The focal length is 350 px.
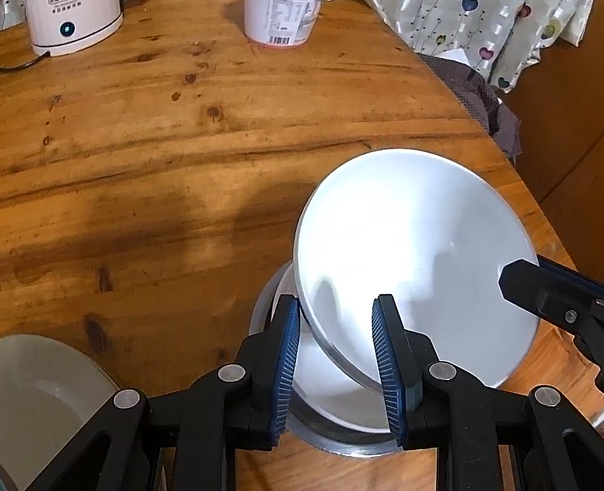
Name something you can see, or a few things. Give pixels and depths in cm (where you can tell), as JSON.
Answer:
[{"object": "wooden table", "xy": [136, 154], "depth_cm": 27.3}, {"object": "beige bowl", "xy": [22, 404]}, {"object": "metal bowl", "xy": [335, 433], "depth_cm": 15.8}]

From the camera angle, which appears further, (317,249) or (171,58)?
(171,58)

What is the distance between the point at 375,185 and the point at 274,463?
0.555 feet

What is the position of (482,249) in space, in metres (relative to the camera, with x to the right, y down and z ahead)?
(0.089, 0.003, 0.157)

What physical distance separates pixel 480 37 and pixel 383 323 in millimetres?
986

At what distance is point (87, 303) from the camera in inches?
8.11

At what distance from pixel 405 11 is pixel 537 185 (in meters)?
0.670

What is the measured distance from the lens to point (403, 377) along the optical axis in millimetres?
78

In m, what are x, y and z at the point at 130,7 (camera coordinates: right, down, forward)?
(-0.284, -0.363, 0.409)

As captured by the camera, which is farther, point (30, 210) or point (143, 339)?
point (30, 210)

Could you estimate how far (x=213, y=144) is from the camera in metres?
0.293

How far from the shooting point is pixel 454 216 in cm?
16.2

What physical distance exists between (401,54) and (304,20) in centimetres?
17.1

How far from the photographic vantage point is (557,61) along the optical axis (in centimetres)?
68.4

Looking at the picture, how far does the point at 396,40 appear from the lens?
477 millimetres

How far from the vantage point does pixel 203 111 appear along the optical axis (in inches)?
12.25

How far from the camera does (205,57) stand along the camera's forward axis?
0.359 m

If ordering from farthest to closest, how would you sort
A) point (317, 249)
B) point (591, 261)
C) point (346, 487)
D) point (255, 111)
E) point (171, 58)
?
point (591, 261) → point (171, 58) → point (255, 111) → point (346, 487) → point (317, 249)
